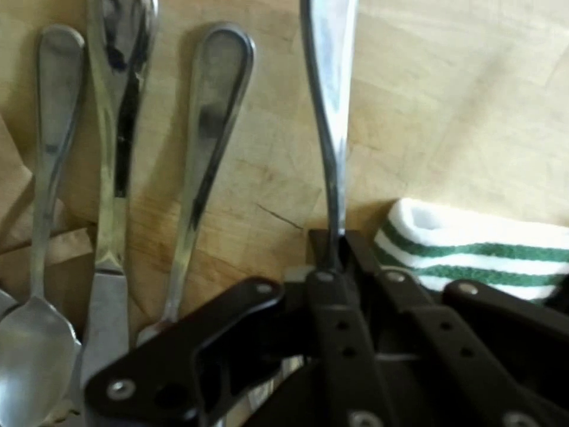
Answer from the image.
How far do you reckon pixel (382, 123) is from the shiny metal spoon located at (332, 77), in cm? I'd say 4.7 centimeters.
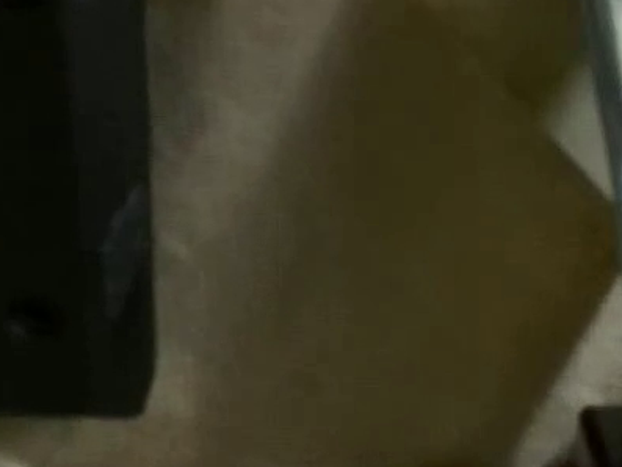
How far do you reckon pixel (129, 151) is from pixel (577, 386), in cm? I'd say 7.5 centimeters.
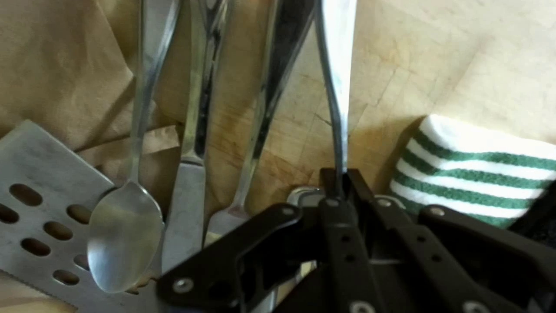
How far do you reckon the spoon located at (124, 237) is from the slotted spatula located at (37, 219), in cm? I'd say 4.5 centimeters.
